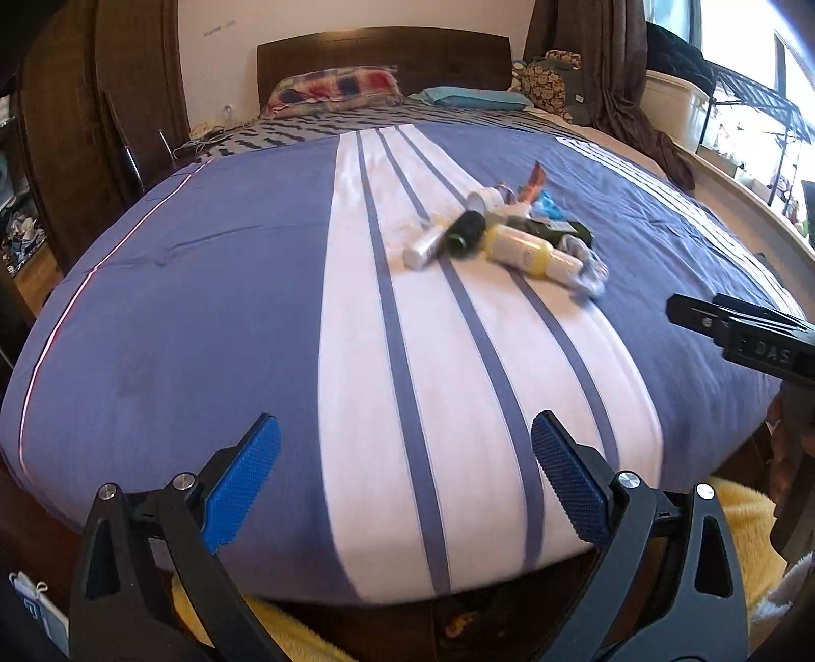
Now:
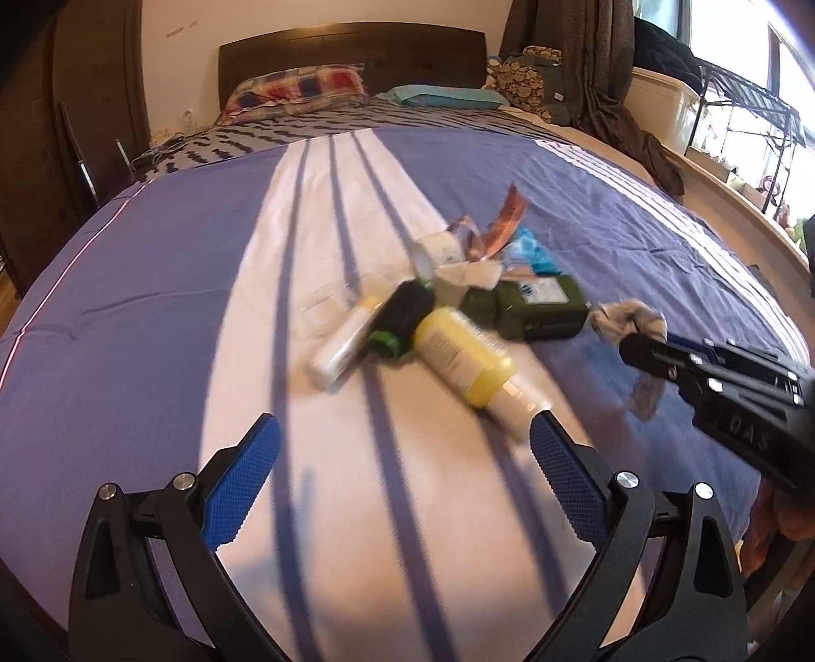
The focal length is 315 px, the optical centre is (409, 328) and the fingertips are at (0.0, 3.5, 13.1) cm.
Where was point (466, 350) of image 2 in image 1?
[519, 241]
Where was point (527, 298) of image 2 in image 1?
[549, 227]
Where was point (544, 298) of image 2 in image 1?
[561, 228]
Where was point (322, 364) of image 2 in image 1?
[417, 250]
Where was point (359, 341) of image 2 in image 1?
[438, 242]
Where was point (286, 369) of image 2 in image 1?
[386, 261]
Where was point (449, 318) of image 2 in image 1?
[501, 228]
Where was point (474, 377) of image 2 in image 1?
[530, 255]
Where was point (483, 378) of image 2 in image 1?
[537, 254]
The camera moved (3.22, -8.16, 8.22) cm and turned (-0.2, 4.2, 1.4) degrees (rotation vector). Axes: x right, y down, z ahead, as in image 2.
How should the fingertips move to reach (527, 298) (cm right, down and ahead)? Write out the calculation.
Same point in image 1: (549, 227)
Lens distortion: too large to triangulate
Depth ≈ 18.6 cm
Right of the camera ≈ 7.4 cm
Down from the camera ≈ -1.9 cm
From the fingertips = (right, down, depth) - fingertips = (7.4, -1.9, 18.6) - (0.0, 3.5, 13.1) = (7.4, -5.4, 5.5) cm
Between the fingers? no
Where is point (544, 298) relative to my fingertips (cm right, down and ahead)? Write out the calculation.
Same point in image 1: (561, 228)
Lens distortion: too large to triangulate
Depth ≈ 18.6 cm
Right of the camera ≈ 8.6 cm
Down from the camera ≈ -1.9 cm
From the fingertips = (right, down, depth) - fingertips = (8.6, -1.9, 18.6) - (0.0, 3.5, 13.1) = (8.6, -5.4, 5.5) cm
Between the fingers? no
